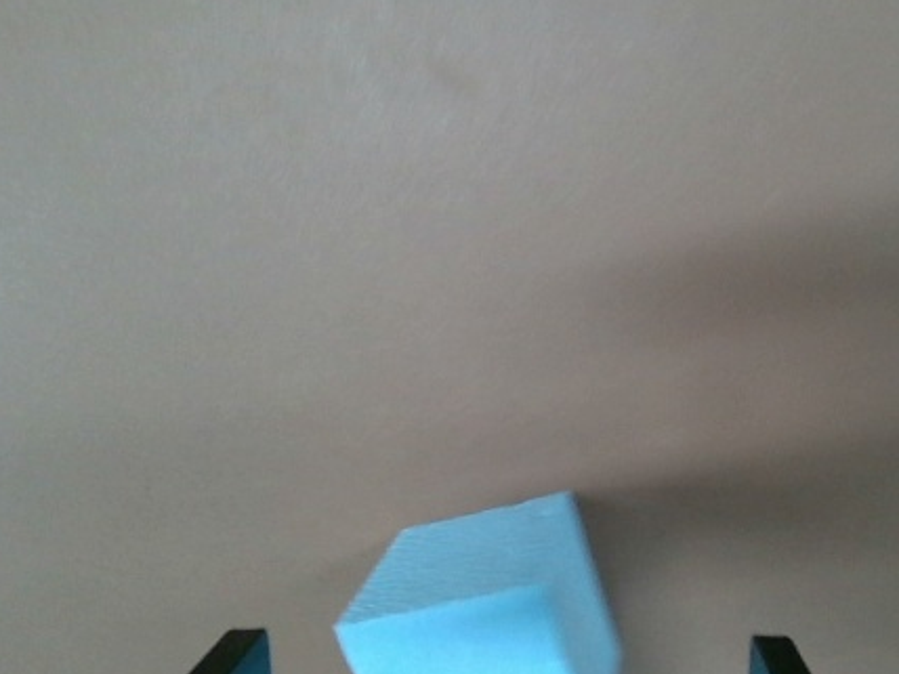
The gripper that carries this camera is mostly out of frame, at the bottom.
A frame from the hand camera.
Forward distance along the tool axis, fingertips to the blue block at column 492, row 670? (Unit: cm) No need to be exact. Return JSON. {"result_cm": 4}
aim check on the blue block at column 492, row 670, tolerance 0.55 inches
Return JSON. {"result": false}
